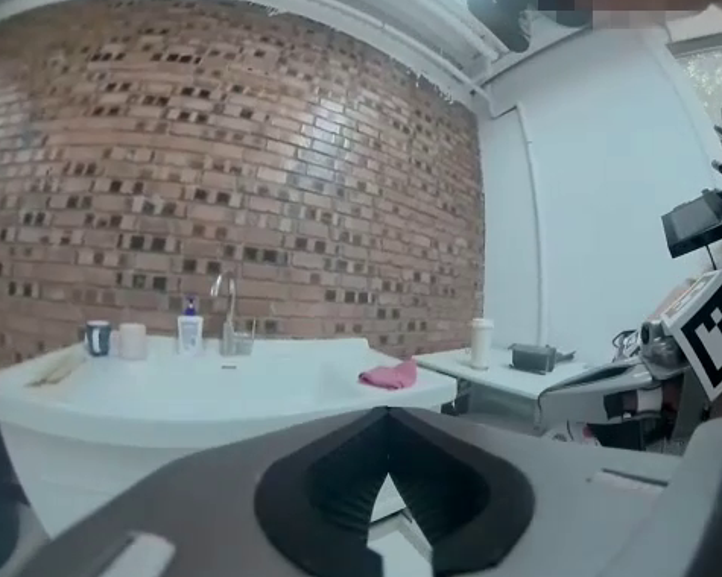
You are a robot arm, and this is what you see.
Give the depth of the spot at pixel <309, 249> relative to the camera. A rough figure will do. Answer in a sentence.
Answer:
From the lens, the spot at pixel <309, 249> is about 87 centimeters away.
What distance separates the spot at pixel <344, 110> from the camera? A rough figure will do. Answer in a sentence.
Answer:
In camera coordinates, the spot at pixel <344, 110> has a depth of 94 centimeters.
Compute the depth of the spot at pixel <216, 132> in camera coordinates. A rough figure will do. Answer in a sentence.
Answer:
The spot at pixel <216, 132> is at a depth of 71 centimeters.
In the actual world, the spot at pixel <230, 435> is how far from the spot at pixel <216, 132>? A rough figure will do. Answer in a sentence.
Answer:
The estimated distance from the spot at pixel <216, 132> to the spot at pixel <230, 435> is 96 centimeters.
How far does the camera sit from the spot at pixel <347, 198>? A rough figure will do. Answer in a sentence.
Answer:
The camera is separated from the spot at pixel <347, 198> by 95 centimeters.
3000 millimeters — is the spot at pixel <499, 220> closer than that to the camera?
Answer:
yes
